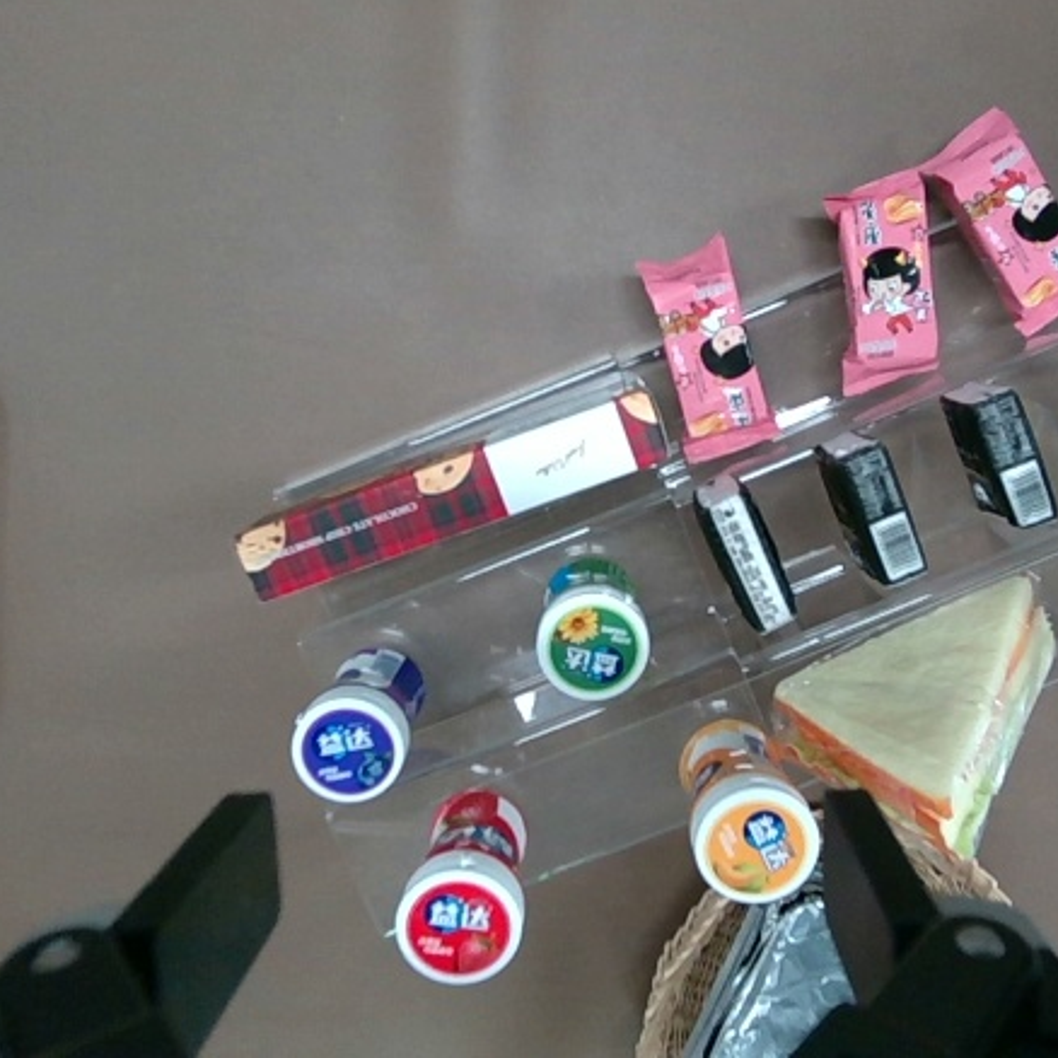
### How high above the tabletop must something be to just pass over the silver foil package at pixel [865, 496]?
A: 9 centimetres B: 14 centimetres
B

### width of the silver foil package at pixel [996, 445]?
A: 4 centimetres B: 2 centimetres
A

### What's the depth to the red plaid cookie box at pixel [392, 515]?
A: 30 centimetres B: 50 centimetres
B

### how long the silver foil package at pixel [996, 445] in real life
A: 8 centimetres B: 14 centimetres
A

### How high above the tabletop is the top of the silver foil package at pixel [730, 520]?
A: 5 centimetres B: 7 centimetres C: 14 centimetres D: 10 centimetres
C

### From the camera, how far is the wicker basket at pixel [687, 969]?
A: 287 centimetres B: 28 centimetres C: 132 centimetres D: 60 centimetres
D

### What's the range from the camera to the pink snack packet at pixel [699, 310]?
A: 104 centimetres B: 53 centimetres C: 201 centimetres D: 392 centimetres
B

